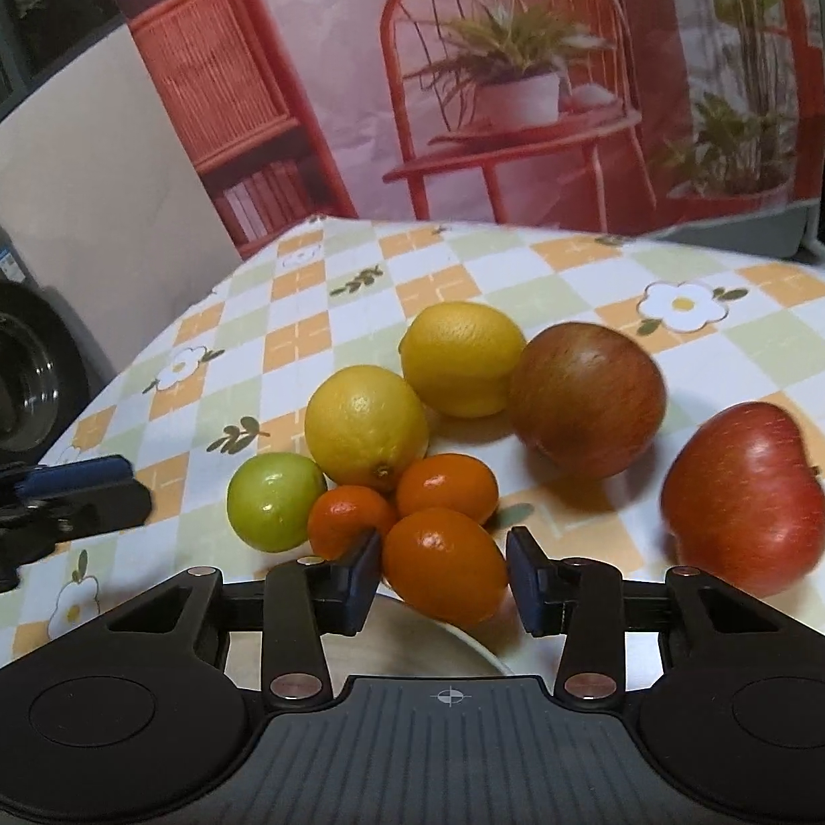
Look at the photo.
If the camera faces along -z, as in OpenGL, which would have the smaller z coordinate, the green fruit at (x=273, y=501) or the red apple at (x=744, y=497)?

The green fruit

An arm moving in from the image's left side grabs the first object it reaches horizontally. Which is it, the red apple at (x=744, y=497) or the brownish apple at (x=584, y=396)?

The brownish apple

Suppose I flip the picture like a mirror. Where does the green fruit at (x=273, y=501) land relative to the brownish apple at (x=584, y=396): left or right?

Right

To push the red apple at (x=744, y=497) out of the shot without it ever being centred, should the camera turn right or left?

Left

Would the red apple at (x=744, y=497) need a longer hook than the green fruit at (x=273, y=501) to pull it in to the camera?

No

